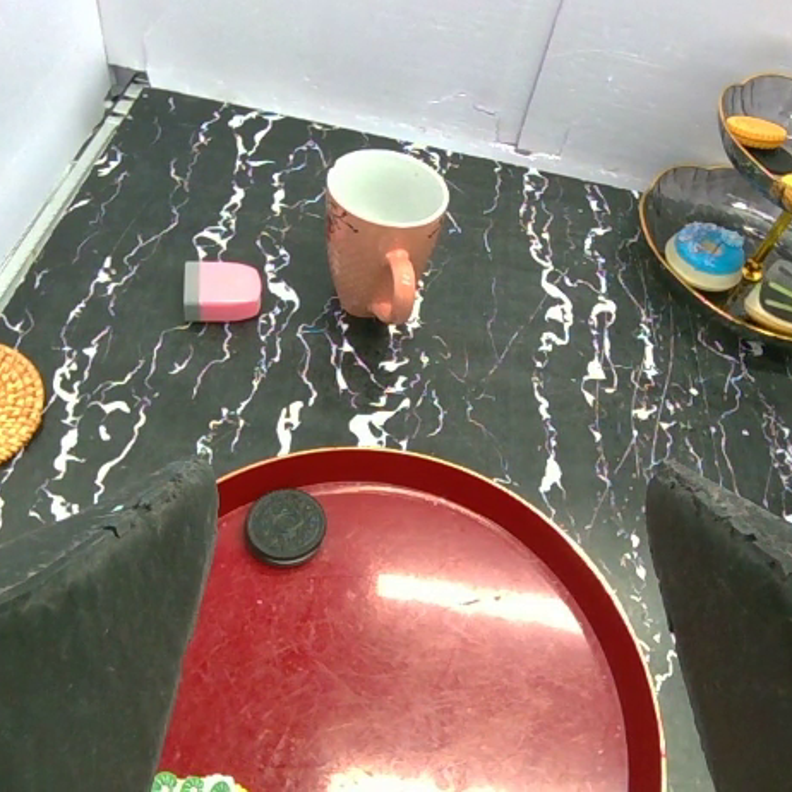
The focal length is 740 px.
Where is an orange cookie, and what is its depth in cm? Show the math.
Pixel: (760, 132)
Opposite edges: (726, 128), (785, 138)
Size in pixels = √((785 − 726)² + (138 − 128)²) = 60 px
Actual size ≈ 4.7 cm
Distance = focal length × actual size ÷ size in pixels = 740 × 4.7 ÷ 60 = 58.0 cm
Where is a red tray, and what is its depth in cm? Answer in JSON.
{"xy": [420, 664], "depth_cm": 40.1}
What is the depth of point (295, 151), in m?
0.668
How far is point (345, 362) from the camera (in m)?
0.526
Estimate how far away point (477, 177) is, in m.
0.698
